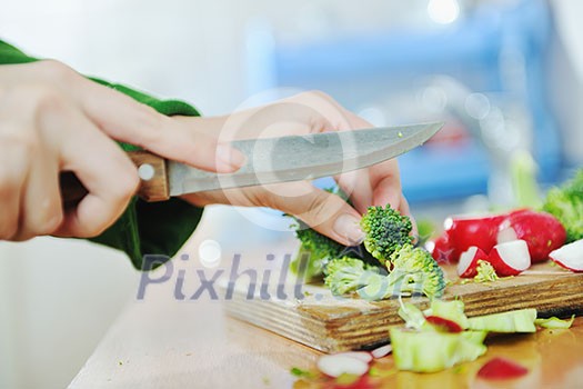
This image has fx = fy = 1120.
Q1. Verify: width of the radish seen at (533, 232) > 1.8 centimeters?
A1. Yes

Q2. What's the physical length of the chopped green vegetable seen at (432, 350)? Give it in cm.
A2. Approx. 4.6 centimeters

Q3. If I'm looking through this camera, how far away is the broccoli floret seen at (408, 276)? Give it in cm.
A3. Approx. 62.0 centimeters

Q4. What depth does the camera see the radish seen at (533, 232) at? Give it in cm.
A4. Approx. 70.9 centimeters

